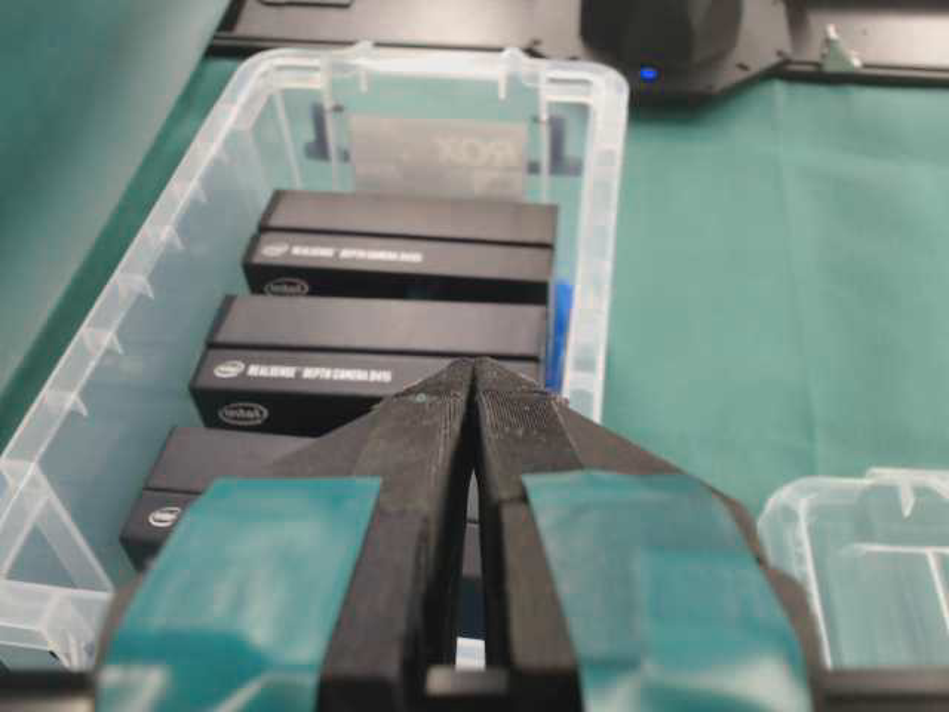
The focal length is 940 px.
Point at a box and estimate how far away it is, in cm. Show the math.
Position in the image: (285, 263)
Edges: (243, 261), (550, 273)
Span in pixels = √((550 − 243)² + (273 − 261)²) = 307 px
Physical span ≈ 13.5 cm
Depth = focal length × physical span / span in pixels = 940 × 13.5 / 307 = 41.3 cm
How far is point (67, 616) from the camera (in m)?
0.27
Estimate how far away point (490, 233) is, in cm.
42.7
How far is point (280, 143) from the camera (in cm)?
47.3
